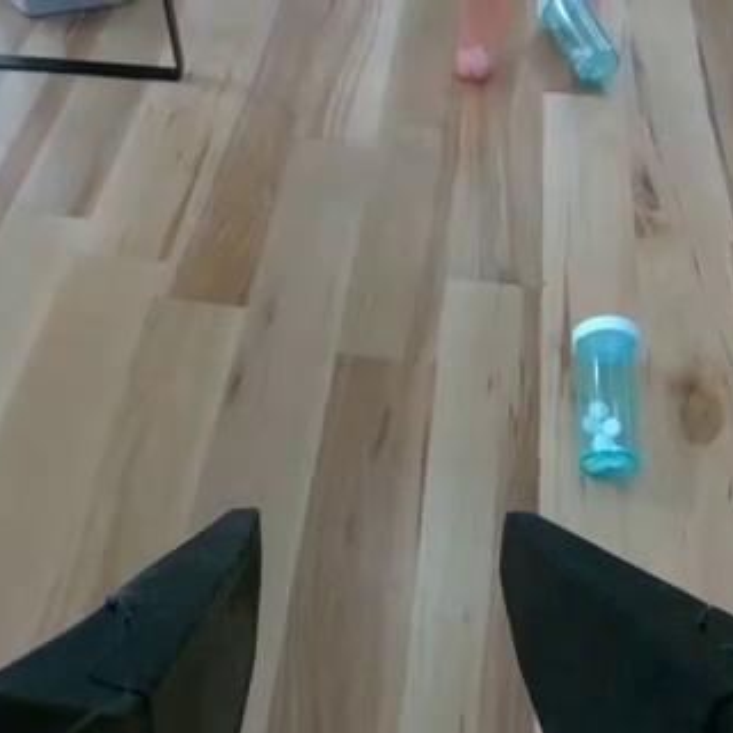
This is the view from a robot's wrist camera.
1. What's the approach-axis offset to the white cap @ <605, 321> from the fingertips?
0.198 meters
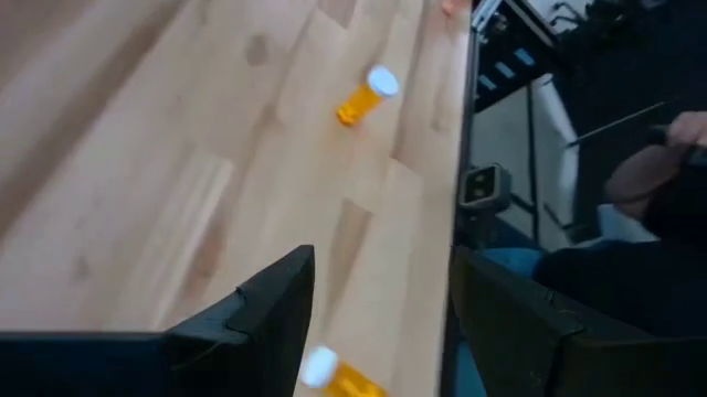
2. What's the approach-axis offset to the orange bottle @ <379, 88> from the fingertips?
0.215 meters
